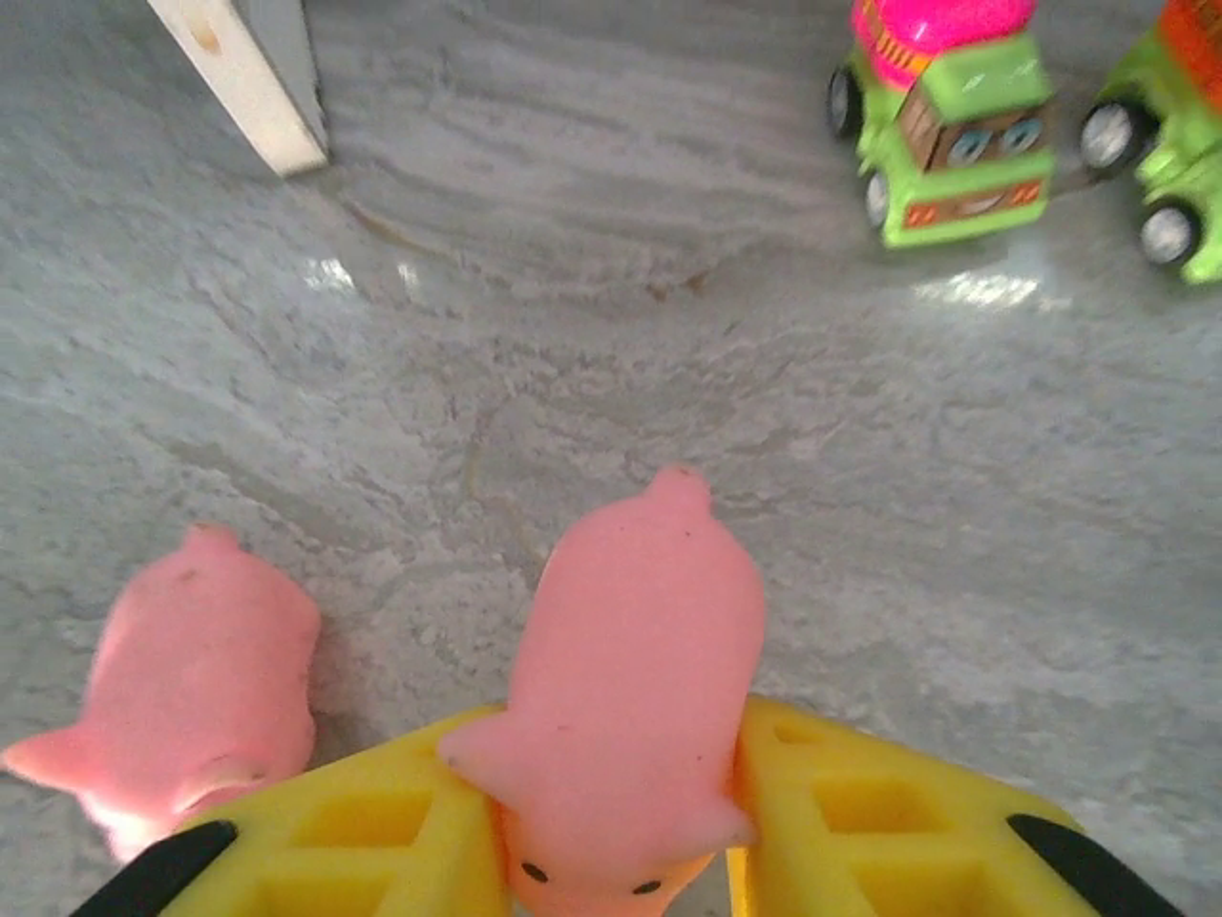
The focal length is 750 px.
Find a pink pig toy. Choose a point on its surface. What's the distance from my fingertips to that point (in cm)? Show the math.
Where the fingertips would meet: at (622, 741), depth: about 9.3 cm
Pink pig toy: at (604, 763), depth: about 7.3 cm
Forward = object depth - fingertip depth = 7.3 - 9.3 = -2.0 cm
Right of the fingertips: about -0.2 cm
Down from the fingertips: about -0.6 cm
Total distance = sqrt(forward^2 + right^2 + down^2) = sqrt((-2.0)^2 + (-0.2)^2 + (-0.6)^2) = 2.1 cm
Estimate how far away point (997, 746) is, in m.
0.118
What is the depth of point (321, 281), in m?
0.149
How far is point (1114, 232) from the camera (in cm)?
14.4
